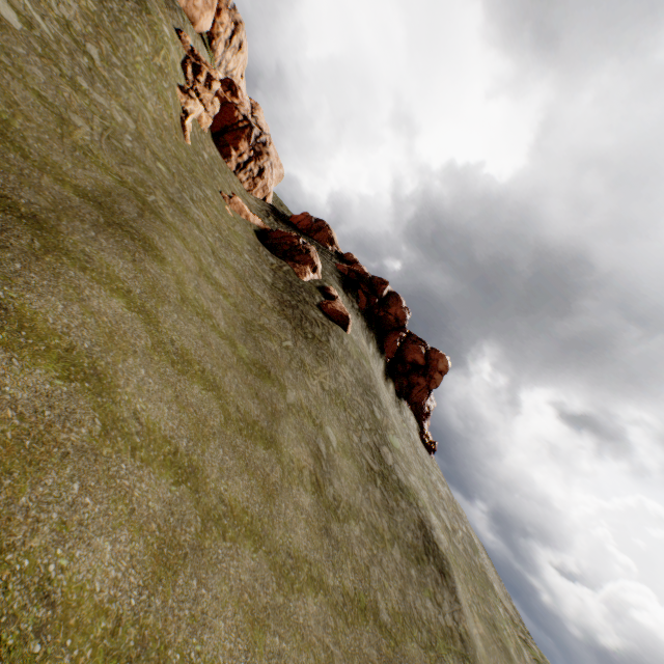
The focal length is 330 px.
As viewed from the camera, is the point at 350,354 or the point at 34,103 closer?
the point at 34,103

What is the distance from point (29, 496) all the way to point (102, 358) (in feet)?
9.42

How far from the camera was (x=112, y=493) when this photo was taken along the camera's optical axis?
5.46 m

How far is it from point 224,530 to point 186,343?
5215 millimetres

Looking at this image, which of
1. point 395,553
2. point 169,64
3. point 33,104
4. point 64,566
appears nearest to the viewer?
point 64,566

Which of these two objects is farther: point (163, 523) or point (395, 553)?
point (395, 553)

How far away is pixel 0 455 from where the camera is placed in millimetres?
4309

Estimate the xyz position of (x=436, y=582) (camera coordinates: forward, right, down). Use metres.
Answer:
(16.42, 5.16, 12.39)

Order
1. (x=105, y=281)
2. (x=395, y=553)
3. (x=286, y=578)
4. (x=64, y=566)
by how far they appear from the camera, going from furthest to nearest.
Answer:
(x=395, y=553), (x=286, y=578), (x=105, y=281), (x=64, y=566)

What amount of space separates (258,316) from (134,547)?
1237 cm

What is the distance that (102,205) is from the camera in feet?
33.8

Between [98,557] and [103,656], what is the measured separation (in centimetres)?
116

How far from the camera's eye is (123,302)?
27.2ft

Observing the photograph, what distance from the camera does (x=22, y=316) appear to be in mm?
5555

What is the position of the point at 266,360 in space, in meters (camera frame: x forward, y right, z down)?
(14.68, -2.91, 1.26)

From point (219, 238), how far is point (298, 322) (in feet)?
22.0

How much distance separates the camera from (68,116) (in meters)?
12.0

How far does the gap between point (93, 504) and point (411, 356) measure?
38.8 m

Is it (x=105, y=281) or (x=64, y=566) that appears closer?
(x=64, y=566)

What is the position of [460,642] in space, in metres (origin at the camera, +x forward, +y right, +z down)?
(15.02, 5.80, 14.06)

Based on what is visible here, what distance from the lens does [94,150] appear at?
484 inches

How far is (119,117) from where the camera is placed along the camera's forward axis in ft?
51.5

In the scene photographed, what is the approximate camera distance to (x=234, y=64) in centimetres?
5650
